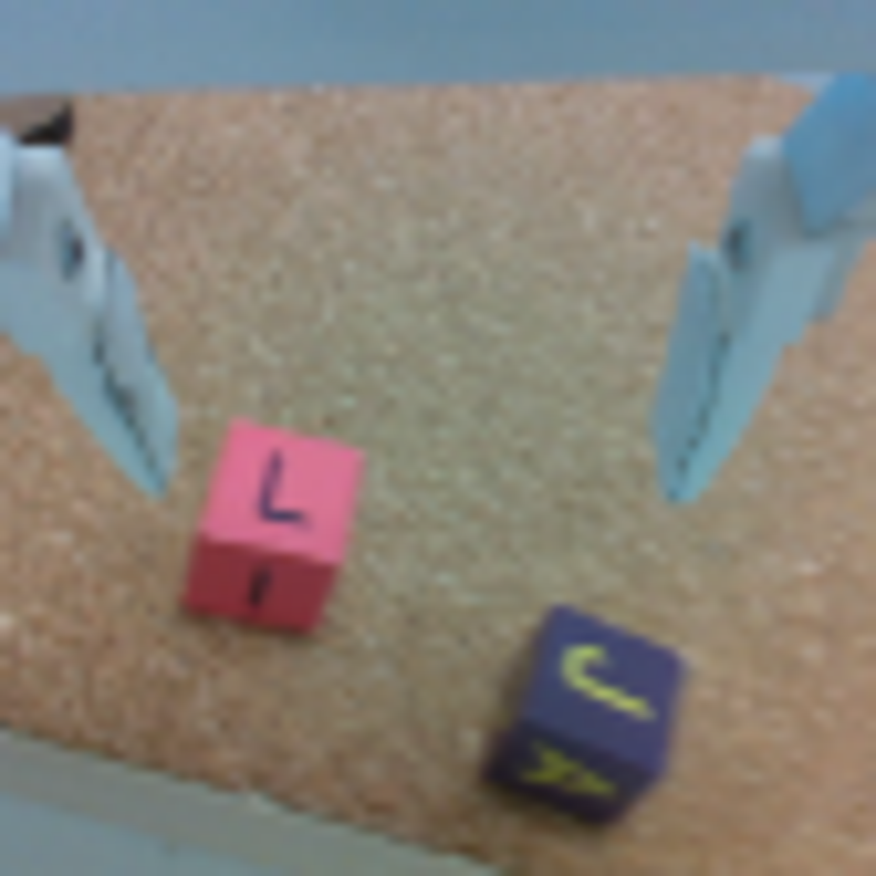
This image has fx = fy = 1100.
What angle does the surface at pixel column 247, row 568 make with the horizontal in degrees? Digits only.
87

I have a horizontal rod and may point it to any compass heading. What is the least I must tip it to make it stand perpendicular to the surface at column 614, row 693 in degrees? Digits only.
89

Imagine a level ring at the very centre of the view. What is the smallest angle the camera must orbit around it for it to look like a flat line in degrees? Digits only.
50

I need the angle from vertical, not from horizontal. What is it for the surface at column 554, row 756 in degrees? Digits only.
4

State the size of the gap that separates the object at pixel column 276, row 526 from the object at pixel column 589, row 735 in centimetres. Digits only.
4.8

